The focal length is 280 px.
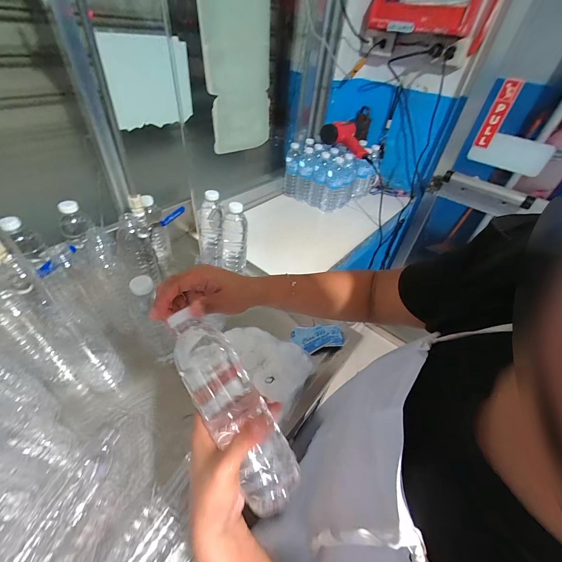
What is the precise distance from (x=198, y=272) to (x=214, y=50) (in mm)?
837

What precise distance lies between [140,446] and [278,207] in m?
0.87

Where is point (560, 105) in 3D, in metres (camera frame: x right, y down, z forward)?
(1.460, -0.919, 1.444)

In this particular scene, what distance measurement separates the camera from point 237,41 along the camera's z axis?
77.2cm

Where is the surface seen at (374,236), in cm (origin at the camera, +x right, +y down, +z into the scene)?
(35.0, -16.8, 103.9)

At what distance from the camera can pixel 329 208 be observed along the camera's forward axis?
3.518 ft

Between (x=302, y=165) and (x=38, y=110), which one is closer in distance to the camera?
(x=38, y=110)

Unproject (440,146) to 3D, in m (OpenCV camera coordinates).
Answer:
(0.629, -0.528, 1.088)

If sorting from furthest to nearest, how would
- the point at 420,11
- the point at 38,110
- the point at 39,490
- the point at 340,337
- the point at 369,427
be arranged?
the point at 420,11
the point at 38,110
the point at 340,337
the point at 39,490
the point at 369,427

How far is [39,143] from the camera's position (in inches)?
29.17

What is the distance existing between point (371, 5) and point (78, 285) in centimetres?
122.5

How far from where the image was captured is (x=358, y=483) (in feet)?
0.80

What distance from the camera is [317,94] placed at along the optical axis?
42.10 inches

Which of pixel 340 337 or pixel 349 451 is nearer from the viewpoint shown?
pixel 349 451

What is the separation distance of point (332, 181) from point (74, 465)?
100.0cm

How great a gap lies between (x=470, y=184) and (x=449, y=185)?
72mm

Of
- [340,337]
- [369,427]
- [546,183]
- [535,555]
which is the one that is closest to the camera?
[535,555]

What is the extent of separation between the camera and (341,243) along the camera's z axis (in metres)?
1.18

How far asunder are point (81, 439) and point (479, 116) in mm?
1432

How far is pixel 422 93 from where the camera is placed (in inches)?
41.57

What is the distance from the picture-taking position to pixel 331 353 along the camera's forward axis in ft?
1.94

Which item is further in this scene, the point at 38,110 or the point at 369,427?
the point at 38,110

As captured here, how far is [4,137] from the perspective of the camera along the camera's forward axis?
69.2 centimetres
